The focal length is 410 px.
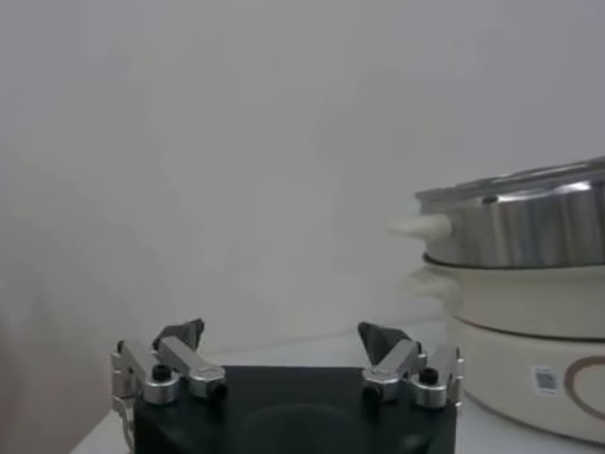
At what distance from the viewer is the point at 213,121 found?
26.55 inches

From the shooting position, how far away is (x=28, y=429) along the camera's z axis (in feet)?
2.448

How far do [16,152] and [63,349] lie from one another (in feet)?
1.231

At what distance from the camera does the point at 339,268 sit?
69.0cm

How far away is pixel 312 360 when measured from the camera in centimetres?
60.9

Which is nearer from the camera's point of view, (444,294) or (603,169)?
(603,169)

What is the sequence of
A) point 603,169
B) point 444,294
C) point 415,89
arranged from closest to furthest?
point 603,169 → point 444,294 → point 415,89

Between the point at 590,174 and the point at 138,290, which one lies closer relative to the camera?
the point at 590,174

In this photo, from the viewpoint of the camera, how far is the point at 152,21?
0.662 meters

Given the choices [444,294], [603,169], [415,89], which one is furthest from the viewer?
[415,89]

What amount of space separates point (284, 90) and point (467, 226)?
0.402 meters

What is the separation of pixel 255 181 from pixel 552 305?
0.463m

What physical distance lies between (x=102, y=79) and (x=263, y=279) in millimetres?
444

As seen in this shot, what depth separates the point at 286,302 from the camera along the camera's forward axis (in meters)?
0.700

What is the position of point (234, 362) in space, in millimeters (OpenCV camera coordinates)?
(-111, 219, 650)

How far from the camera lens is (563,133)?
654 millimetres

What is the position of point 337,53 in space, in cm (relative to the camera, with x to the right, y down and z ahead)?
(5.4, -27.7, 65.7)

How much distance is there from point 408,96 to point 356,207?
19.3cm

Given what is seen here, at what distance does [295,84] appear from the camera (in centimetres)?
66.4

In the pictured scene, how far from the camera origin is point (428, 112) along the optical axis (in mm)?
661

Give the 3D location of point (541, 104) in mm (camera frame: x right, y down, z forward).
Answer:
(366, -188, 652)

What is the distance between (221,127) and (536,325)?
1.725 ft
